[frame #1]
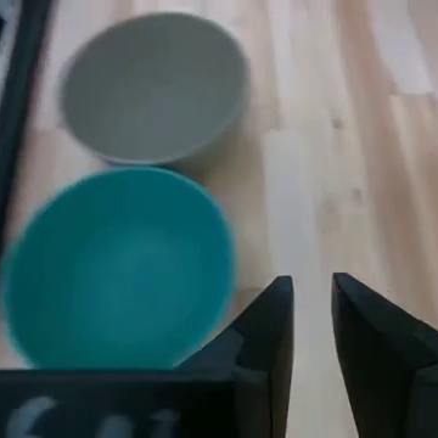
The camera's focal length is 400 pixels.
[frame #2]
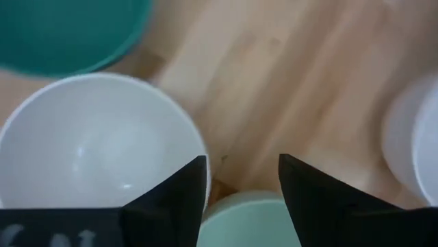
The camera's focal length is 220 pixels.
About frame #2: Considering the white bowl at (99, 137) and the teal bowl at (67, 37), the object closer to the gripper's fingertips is the white bowl.
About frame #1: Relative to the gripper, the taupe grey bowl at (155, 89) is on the left.
